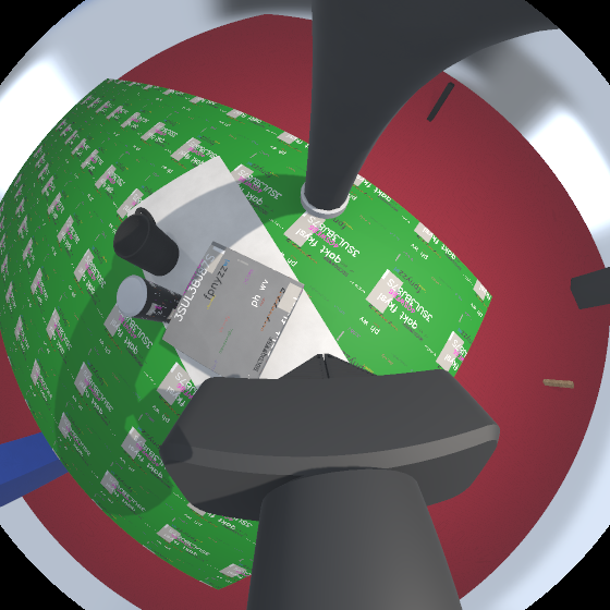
The distance of the box at pixel 232,313 from the can at pixel 146,300 is about 122mm.
From the camera, the box at pixel 232,313 is more distant than the can at pixel 146,300 by 80mm.
The range from the camera to the mug at pixel 154,248 is 296mm.
The surface at 161,308 lies at roughly 279mm from the camera.
